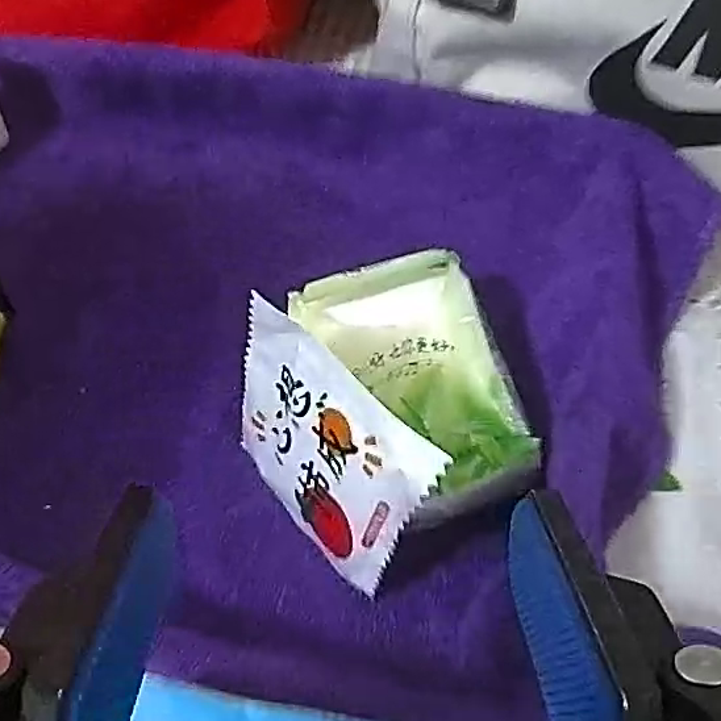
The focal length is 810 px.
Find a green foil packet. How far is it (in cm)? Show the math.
Position in the image: (408, 328)
Endpoints: (366, 267), (472, 510)
Size in the image = √((472 − 366)² + (510 − 267)²) = 265 px
Physical size ≈ 7.6 cm
Distance from the camera = focal length × physical size / size in the image = 810 × 7.6 / 265 = 23.2 cm
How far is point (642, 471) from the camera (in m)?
0.212
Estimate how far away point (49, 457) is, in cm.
23.6
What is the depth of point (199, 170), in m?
0.310
